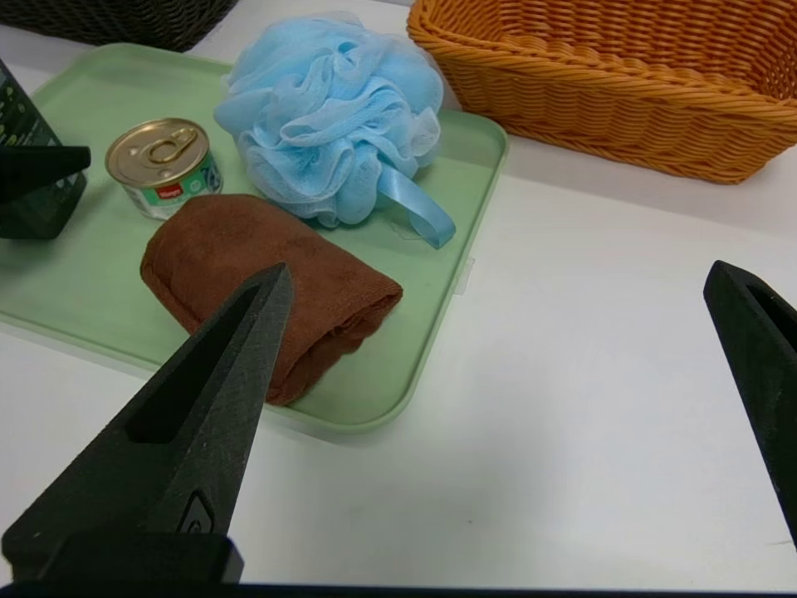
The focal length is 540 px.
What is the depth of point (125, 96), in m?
0.438
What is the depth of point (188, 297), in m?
0.276
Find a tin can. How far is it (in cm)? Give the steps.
Position in the image: (163, 161)
Edge pixels: (122, 187), (209, 142)
Apparent span = sqrt((209 - 122)^2 + (187 - 142)^2) = 98 px
Actual span ≈ 6.0 cm
Distance = focal length * actual span / apparent span = 540 * 6.0 / 98 = 33.1 cm
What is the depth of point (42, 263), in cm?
34.3
